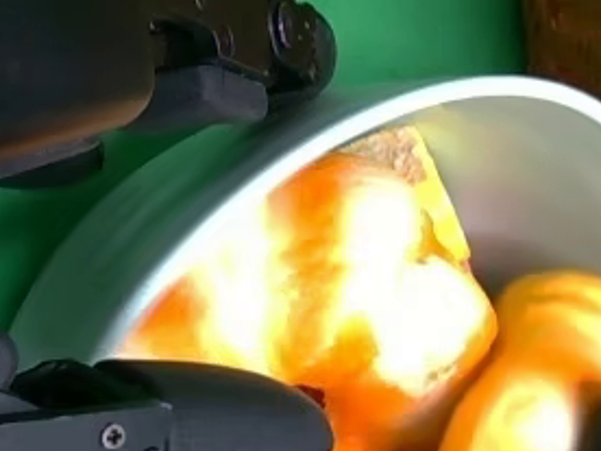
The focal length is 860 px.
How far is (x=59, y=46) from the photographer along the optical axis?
0.091 meters

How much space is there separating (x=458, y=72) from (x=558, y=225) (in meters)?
0.077

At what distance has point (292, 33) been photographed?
0.597 ft

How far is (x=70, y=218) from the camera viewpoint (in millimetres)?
236

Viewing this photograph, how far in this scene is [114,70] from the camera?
0.323 feet

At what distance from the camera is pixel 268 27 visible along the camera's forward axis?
0.175 m

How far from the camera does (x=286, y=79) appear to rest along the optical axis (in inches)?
7.30

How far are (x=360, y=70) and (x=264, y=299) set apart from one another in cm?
10.2

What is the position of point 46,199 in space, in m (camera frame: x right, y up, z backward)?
(-0.070, 0.007, -0.231)

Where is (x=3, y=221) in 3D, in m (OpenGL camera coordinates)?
(-0.081, 0.002, -0.226)

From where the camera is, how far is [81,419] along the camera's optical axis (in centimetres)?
11.6

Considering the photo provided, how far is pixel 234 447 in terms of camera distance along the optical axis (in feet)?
0.454

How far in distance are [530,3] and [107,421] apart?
22.3cm

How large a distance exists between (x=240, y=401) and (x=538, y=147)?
115mm

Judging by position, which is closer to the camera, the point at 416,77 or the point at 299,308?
the point at 299,308

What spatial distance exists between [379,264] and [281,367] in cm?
3.4

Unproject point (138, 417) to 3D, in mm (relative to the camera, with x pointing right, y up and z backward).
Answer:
(-24, -28, -123)

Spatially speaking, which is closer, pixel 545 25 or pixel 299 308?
pixel 299 308

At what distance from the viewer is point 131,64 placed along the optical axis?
3.99 inches

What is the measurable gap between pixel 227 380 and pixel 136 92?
2.34 inches
